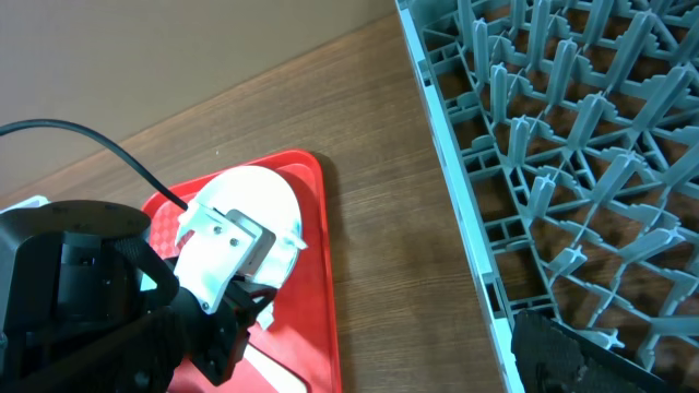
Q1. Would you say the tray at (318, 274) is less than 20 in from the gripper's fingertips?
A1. yes

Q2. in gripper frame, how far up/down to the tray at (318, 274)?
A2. down 6.7 in

